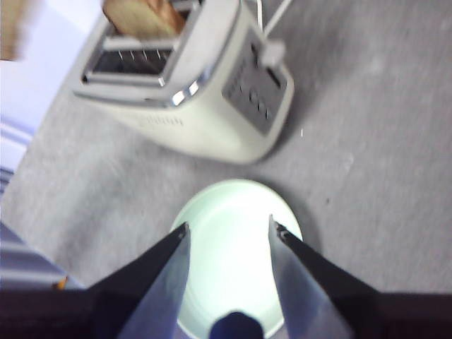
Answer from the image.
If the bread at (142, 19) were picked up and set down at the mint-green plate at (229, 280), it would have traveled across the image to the right.
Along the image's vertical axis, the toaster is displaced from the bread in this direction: down.
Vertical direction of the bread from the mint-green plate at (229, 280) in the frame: up
